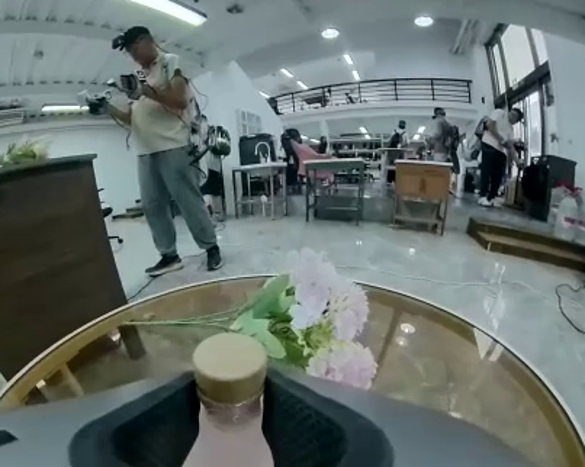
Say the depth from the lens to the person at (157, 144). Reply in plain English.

1.156 m.

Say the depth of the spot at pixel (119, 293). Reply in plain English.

0.551 m.

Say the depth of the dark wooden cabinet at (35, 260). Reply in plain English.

0.310 m.

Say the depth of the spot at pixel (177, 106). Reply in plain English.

1.120 m.

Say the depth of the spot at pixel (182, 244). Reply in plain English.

2.020 m.

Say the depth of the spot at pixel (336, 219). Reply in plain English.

2.902 m.

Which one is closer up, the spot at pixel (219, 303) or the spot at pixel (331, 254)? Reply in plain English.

The spot at pixel (219, 303), I think.

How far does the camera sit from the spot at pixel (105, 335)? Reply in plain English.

0.213 m or so.

